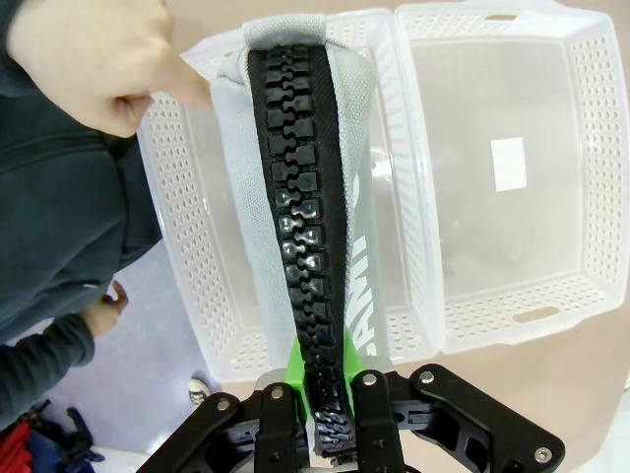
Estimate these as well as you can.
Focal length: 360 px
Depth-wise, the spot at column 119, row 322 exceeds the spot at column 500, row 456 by 55 inches.
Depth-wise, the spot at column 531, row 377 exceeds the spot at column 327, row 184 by 11 inches.
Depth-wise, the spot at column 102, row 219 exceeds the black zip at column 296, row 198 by 9 inches.
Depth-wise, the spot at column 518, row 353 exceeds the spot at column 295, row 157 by 11 inches.
